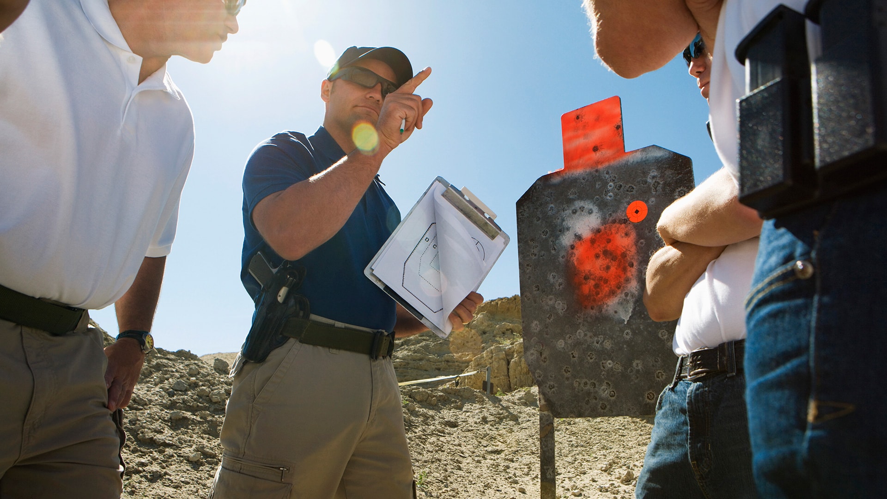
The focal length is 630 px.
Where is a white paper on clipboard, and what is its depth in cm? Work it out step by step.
Pixel: (438, 255)
Opposite edges: (406, 308), (472, 196)
Size in the image = √((472 − 406)² + (308 − 196)²) = 130 px
True size ≈ 28.1 cm
Distance from the camera = focal length × true size ÷ size in the image = 630 × 28.1 ÷ 130 = 136.2 cm
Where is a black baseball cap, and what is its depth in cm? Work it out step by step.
Pixel: (377, 55)
Opposite edges: (339, 57), (411, 65)
Size in the image = √((411 − 339)² + (65 − 57)²) = 72 px
True size ≈ 18.1 cm
Distance from the camera = focal length × true size ÷ size in the image = 630 × 18.1 ÷ 72 = 158.4 cm
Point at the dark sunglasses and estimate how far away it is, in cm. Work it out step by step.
Pixel: (366, 79)
Opposite edges: (339, 71), (397, 87)
Size in the image = √((397 − 339)² + (87 − 71)²) = 60 px
True size ≈ 14.6 cm
Distance from the camera = focal length × true size ÷ size in the image = 630 × 14.6 ÷ 60 = 153.3 cm
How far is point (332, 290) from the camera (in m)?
1.285
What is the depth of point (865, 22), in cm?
56.5
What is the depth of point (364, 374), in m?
1.276
